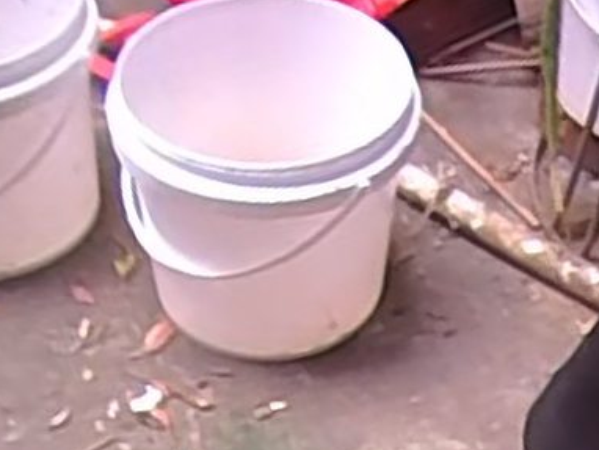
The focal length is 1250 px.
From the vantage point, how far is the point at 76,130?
0.930 m

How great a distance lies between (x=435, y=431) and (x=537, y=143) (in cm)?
31.9

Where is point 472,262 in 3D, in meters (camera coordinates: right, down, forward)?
(0.138, 0.030, 0.991)

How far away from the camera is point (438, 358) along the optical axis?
92.6 cm

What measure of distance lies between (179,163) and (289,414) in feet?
0.670

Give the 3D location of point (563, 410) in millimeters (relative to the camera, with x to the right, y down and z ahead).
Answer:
(118, 82, 546)

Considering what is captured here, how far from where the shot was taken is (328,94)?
3.162 feet

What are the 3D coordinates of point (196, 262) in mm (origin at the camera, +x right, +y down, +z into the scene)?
(-69, 26, 850)

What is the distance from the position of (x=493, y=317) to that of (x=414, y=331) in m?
0.063

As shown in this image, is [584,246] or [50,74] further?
[584,246]

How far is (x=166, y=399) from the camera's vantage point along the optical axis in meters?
0.896

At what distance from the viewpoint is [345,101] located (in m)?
0.968

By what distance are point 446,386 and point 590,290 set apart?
0.143 metres

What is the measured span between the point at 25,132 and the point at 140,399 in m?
0.202

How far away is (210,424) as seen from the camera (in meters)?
0.880

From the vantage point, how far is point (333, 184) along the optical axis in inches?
31.65

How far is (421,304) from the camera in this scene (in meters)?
0.964

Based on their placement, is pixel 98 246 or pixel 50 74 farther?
pixel 98 246

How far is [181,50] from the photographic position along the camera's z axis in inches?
36.29

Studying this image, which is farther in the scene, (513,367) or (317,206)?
(513,367)

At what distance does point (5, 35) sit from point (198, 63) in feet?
0.597
